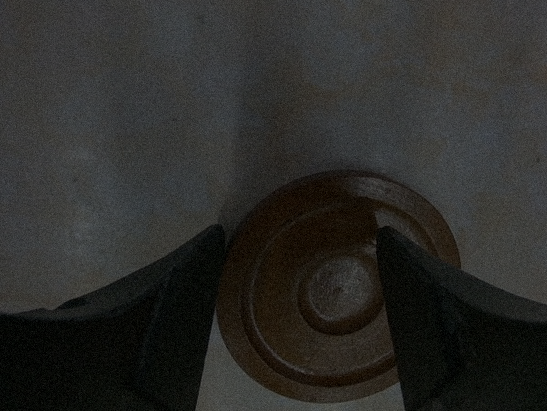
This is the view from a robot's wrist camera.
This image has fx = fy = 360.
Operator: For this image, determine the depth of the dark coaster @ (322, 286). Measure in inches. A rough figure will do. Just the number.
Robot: 6
